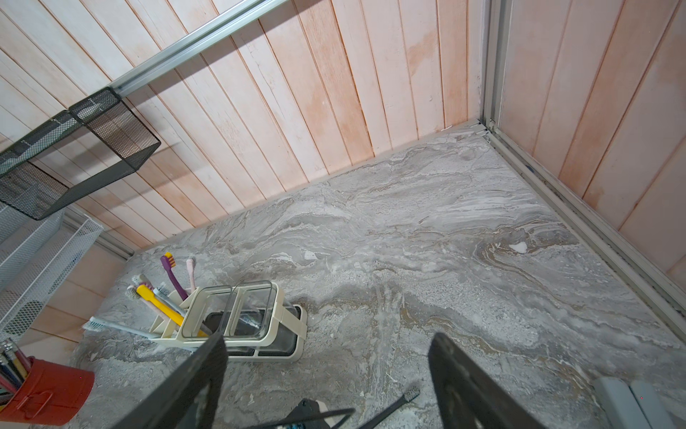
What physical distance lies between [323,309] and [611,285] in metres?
0.390

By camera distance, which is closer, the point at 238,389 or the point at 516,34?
the point at 238,389

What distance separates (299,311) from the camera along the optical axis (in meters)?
0.425

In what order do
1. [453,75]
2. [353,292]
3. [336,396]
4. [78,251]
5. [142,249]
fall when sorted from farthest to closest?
[142,249] > [78,251] > [453,75] > [353,292] > [336,396]

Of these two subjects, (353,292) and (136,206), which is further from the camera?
(136,206)

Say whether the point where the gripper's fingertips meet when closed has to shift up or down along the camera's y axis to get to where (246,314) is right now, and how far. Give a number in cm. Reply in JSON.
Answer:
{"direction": "down", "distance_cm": 9.7}

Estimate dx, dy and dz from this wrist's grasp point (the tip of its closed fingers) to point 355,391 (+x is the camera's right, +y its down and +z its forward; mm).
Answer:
(36, 183, 237)

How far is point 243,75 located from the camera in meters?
0.518

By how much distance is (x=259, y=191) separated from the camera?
0.714 metres

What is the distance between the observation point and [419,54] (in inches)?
19.49

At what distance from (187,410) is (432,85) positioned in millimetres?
623

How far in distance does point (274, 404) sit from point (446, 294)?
0.303 m

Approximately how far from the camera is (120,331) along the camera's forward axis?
611 mm

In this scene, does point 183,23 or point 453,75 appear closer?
point 183,23

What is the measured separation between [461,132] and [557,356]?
1.442ft

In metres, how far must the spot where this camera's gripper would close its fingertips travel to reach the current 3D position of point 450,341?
0.044

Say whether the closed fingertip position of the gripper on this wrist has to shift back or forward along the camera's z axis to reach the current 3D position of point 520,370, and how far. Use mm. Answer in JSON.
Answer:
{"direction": "forward", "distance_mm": 186}

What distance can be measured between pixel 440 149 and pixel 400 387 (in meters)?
0.459

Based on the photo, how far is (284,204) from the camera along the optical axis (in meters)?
0.669

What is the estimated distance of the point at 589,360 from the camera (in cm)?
26.5

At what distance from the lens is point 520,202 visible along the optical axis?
40.5cm

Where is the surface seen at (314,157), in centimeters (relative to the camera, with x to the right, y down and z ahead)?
(-3.9, -13.5, 64.3)

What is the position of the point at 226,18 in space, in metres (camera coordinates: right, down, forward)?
(-0.185, -0.327, 0.435)

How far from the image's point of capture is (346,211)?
551 mm

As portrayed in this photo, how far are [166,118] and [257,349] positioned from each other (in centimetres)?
53.4

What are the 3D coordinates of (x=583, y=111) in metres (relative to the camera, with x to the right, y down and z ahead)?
(0.377, -0.139, 0.354)

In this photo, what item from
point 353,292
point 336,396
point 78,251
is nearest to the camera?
point 336,396
